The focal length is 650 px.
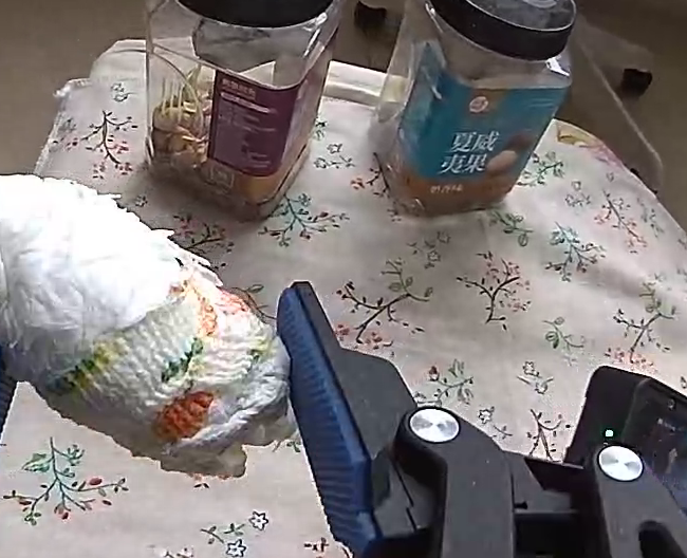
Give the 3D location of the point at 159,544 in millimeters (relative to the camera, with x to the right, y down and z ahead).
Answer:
(-79, 131, 289)

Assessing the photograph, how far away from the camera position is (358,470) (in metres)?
0.083

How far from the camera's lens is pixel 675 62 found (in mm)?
1248

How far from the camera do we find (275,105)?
331 mm

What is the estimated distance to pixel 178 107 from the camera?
354 millimetres

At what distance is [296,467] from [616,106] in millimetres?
773

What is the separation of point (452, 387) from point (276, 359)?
282 mm

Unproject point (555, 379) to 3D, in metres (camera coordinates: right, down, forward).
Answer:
(0.138, 0.068, 0.401)

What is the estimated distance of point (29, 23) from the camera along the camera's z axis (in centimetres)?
87.5

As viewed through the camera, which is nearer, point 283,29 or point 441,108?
point 283,29

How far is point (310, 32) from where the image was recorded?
319 millimetres

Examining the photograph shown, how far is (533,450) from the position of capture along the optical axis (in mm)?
369

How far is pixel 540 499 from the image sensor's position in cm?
8.1

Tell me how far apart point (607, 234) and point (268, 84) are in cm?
30.1

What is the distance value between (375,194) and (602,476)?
379 millimetres

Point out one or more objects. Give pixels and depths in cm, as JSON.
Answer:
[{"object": "tablecloth", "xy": [535, 320], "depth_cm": 41.6}]

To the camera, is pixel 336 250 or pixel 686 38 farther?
pixel 686 38

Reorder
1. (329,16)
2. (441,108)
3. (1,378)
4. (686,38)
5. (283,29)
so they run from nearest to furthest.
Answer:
(1,378), (283,29), (329,16), (441,108), (686,38)
